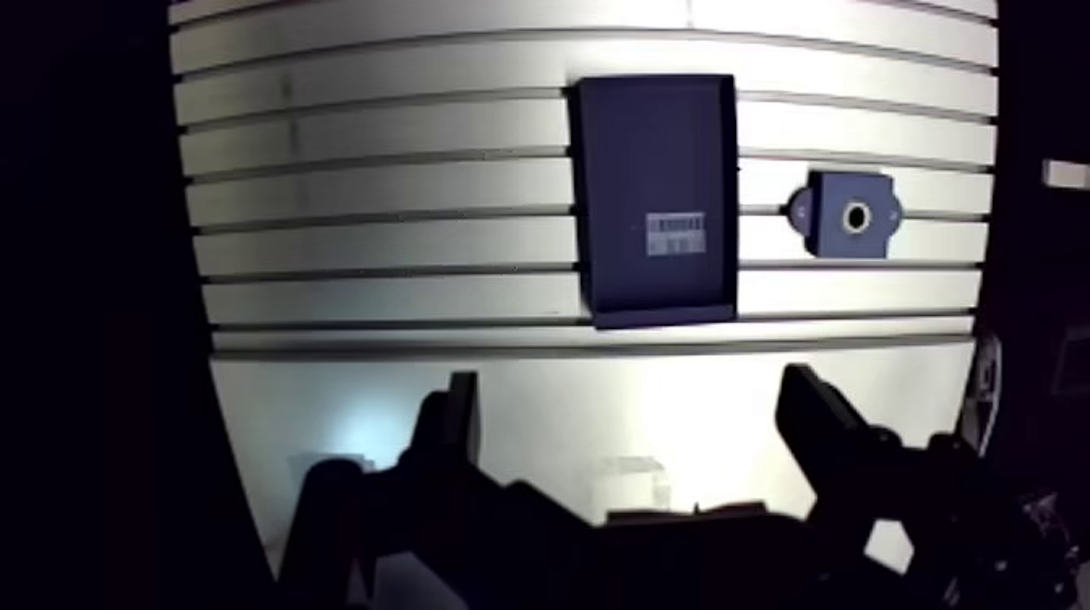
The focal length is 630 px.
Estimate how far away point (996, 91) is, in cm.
45.1
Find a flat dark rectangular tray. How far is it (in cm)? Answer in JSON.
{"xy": [656, 197], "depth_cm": 50.6}
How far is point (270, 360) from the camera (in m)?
0.568
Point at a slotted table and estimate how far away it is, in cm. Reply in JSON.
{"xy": [391, 177], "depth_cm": 51.7}
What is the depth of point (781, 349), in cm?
55.2
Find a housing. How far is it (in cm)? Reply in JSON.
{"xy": [849, 216], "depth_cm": 49.3}
